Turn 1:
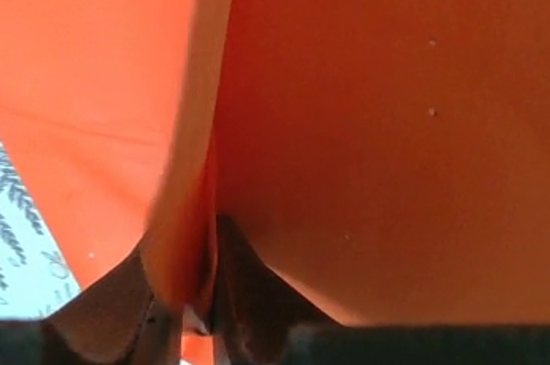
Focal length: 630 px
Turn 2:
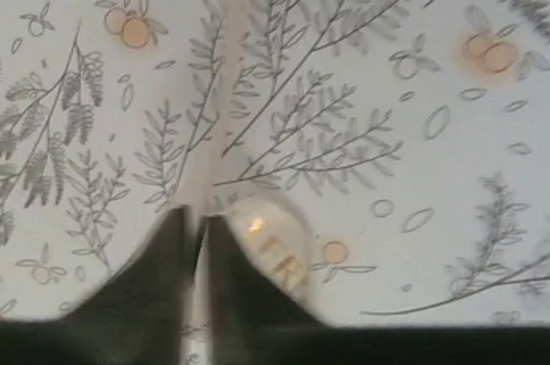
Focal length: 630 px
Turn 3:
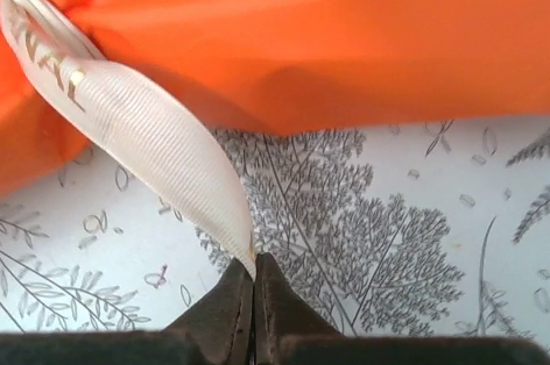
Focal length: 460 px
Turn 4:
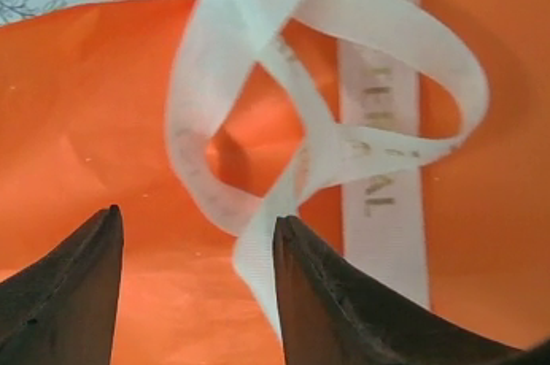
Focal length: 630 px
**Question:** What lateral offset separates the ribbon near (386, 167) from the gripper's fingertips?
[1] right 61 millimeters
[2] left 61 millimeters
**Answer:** 1

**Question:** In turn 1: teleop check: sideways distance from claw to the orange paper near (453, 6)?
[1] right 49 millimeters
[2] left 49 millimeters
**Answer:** 1

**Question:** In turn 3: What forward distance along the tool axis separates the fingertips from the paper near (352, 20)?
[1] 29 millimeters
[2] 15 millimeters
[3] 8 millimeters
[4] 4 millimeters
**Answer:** 1

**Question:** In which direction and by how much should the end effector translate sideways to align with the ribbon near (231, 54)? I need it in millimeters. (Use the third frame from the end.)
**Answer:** right 10 millimeters

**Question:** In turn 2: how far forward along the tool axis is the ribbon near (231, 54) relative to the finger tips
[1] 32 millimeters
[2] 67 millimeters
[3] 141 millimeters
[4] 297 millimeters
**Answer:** 2

